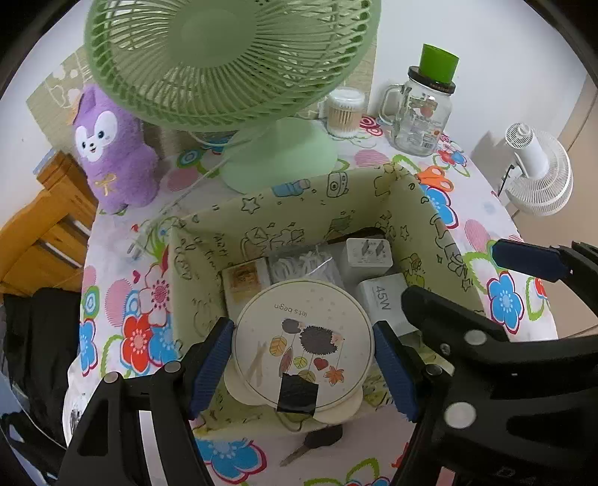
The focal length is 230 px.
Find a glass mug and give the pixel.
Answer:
(422,116)

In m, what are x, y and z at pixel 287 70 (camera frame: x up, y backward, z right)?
(0.125, -0.113, -0.009)

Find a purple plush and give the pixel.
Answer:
[112,150]

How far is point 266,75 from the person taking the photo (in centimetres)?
11.4

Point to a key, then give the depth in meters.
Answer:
[310, 447], 0.160 meters

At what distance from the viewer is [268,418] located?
10.5 cm

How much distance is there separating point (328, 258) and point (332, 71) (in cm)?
16.4

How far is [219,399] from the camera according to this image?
126 millimetres

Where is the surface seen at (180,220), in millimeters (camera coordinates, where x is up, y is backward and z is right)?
(30, -151, -89)

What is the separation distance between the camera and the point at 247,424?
102 millimetres

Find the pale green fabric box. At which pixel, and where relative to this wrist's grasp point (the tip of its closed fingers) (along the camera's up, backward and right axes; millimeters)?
(407, 198), offset (86, -38, 87)

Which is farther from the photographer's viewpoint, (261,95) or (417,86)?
(417,86)

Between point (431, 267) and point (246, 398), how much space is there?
15.6 centimetres

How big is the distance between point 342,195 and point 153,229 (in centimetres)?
25.5

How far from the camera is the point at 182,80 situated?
100 millimetres

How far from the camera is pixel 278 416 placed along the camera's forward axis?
0.344 feet

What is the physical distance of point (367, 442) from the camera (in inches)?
6.33

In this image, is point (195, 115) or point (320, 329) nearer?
point (320, 329)

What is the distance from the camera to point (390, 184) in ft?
0.572

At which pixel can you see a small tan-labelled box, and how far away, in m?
(245, 279), 0.203 m

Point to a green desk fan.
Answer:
[232,64]

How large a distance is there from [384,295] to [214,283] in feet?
0.485

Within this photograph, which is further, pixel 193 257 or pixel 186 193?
pixel 186 193
